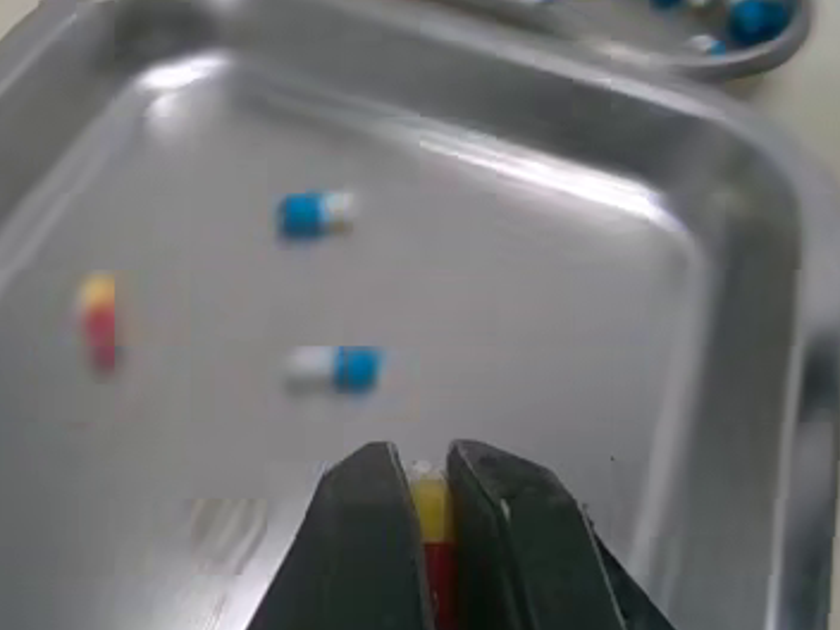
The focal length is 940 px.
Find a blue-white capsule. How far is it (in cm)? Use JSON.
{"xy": [313, 366], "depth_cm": 21.0}
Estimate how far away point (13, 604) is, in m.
0.173
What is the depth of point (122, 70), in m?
0.253
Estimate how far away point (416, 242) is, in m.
0.234
